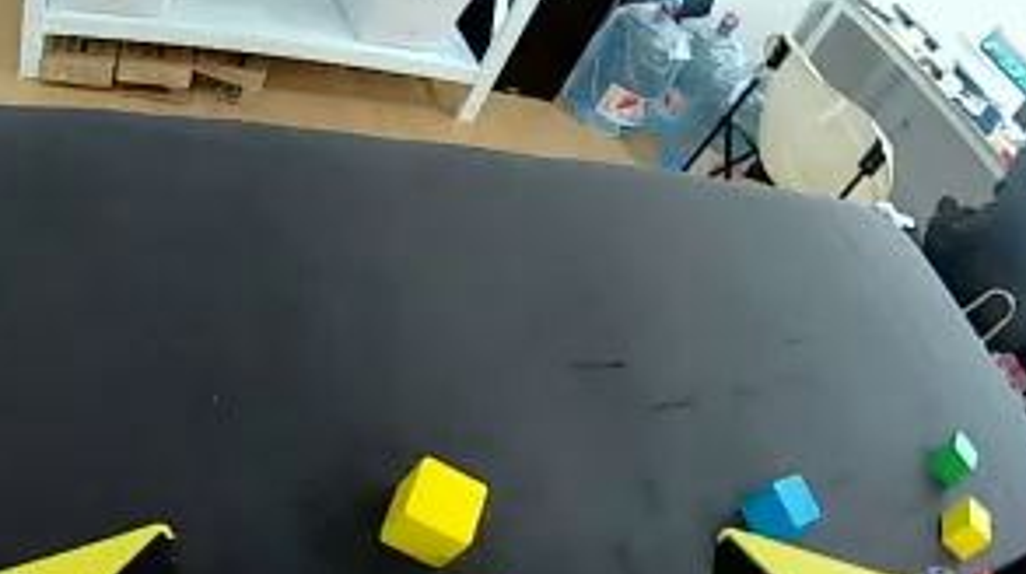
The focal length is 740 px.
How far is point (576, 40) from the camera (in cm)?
200.1
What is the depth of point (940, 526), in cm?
45.4
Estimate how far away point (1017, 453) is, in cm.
59.5
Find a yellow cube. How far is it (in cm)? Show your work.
Location: (435, 512)
Edge pixels: (390, 498), (476, 527)
Size in the image = sqrt((476 - 390)**2 + (527 - 498)**2) = 91 px
True size ~ 3.6 cm
Depth = focal length * true size / size in the image = 740 * 3.6 / 91 = 29.3 cm
